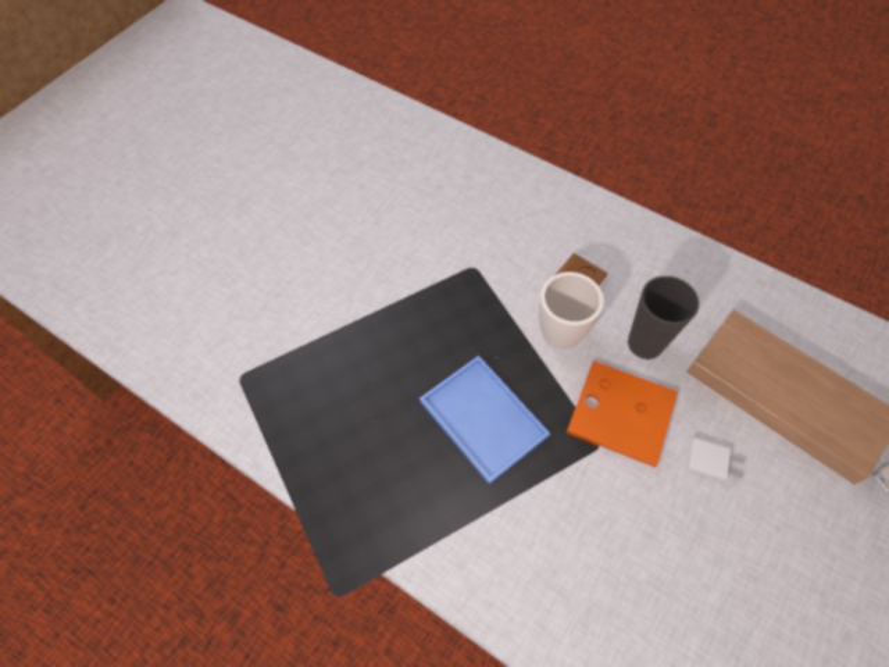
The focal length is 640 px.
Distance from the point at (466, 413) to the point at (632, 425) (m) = 0.202
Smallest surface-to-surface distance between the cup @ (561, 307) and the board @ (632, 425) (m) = 0.029
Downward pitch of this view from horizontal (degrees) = 61
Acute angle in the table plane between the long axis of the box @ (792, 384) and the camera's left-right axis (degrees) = 41
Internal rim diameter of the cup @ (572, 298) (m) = 0.066
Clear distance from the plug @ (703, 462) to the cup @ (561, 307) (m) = 0.175
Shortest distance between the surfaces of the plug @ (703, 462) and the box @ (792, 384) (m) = 0.060
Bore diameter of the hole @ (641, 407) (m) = 0.014
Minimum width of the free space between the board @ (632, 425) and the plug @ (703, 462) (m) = 0.030
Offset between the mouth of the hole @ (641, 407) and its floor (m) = 0.004
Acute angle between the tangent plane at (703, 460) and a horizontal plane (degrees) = 1
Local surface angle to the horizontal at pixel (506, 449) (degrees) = 1
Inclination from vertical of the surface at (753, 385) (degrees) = 90
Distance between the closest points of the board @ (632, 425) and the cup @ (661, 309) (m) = 0.031
